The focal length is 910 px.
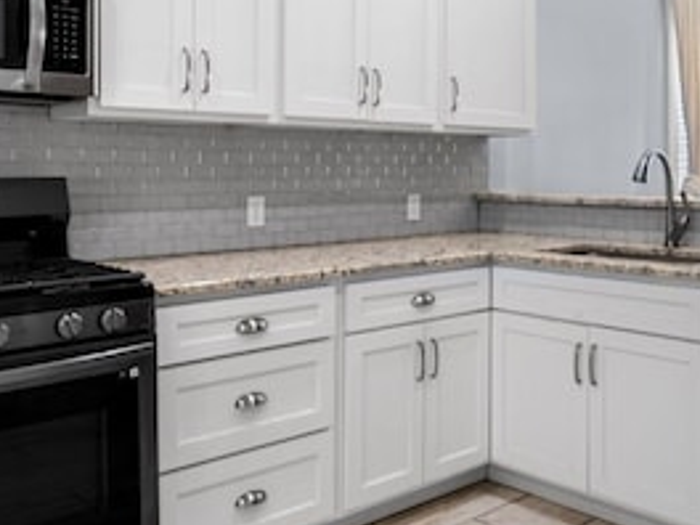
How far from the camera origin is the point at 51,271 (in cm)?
242

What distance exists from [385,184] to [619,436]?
142cm

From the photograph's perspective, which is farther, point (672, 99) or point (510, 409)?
point (672, 99)

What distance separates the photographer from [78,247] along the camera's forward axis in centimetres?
292

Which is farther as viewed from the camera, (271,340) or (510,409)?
(510,409)

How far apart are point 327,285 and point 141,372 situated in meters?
0.66

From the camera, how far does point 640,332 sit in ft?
9.03

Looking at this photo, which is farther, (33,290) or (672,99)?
(672,99)

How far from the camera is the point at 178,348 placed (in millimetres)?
2499

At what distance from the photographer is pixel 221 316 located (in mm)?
2574

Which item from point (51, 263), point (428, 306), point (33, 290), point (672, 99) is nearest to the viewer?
point (33, 290)

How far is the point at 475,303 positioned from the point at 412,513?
2.42ft

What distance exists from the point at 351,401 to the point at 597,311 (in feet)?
2.72

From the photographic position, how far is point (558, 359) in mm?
3036

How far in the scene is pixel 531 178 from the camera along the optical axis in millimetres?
4363

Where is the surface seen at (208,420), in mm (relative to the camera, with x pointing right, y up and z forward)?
(-370, -416, 2577)

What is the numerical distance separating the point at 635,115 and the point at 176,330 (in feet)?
10.9

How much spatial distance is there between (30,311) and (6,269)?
39 cm

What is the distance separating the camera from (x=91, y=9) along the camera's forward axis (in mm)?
2511

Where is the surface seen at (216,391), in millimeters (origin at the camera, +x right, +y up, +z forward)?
(-352, -340, 2587)

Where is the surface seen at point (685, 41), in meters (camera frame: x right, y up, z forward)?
(1.97, 1.30, 5.07)

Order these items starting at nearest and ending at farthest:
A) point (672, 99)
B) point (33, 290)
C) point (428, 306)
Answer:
point (33, 290), point (428, 306), point (672, 99)

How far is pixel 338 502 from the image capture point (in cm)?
289
